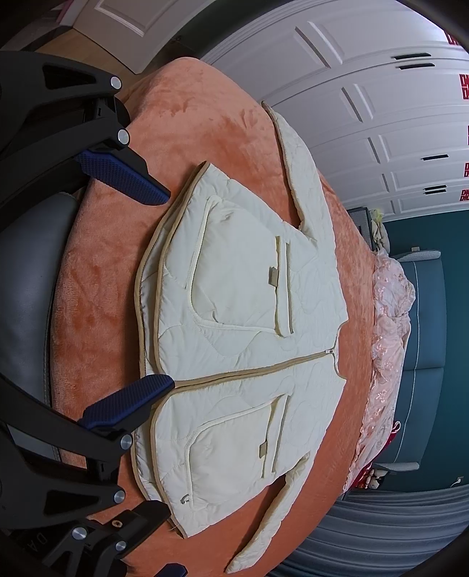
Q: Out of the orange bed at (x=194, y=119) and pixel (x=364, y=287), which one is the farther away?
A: pixel (x=364, y=287)
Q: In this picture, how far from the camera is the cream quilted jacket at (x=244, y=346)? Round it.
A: 11 inches
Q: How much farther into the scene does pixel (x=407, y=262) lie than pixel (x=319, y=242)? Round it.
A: 38 inches
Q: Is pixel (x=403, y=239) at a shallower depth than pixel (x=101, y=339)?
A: no
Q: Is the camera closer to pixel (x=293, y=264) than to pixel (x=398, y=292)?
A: yes
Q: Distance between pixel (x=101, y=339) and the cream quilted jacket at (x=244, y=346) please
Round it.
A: 7 inches
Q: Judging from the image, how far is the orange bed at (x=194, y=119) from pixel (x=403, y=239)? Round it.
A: 86 inches
